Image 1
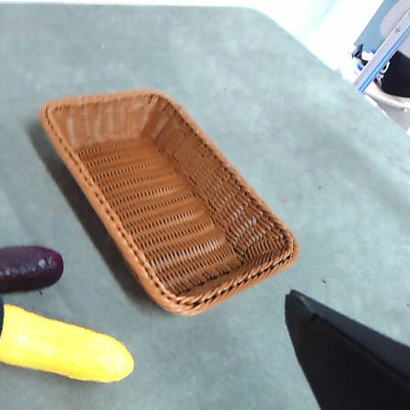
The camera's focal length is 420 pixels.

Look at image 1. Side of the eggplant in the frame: left.
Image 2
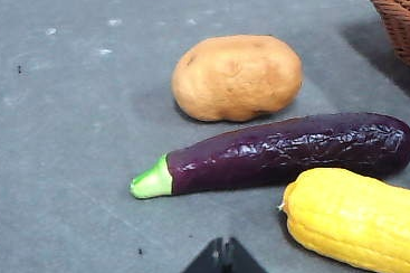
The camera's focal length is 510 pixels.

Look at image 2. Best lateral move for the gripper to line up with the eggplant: right.
